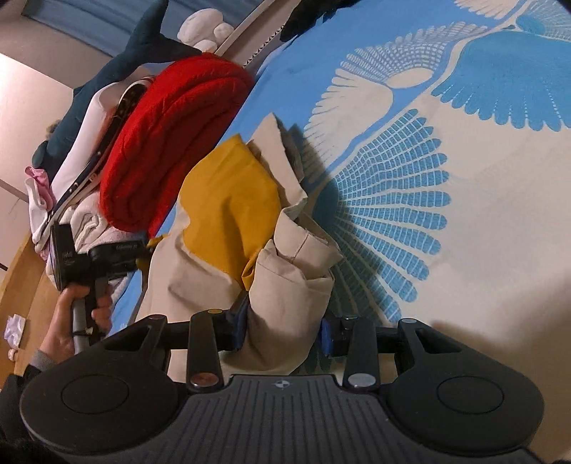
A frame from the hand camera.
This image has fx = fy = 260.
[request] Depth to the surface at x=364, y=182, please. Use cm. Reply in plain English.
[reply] That's 21.1 centimeters.
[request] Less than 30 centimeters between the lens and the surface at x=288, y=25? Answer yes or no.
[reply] No
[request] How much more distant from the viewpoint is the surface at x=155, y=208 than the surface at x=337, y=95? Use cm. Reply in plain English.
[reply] That's about 44.8 centimeters.
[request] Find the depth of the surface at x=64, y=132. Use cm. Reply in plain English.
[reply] Roughly 69.8 centimeters from the viewpoint.
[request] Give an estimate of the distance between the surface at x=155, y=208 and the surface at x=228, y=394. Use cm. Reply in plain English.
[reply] The distance is about 79.4 centimeters.
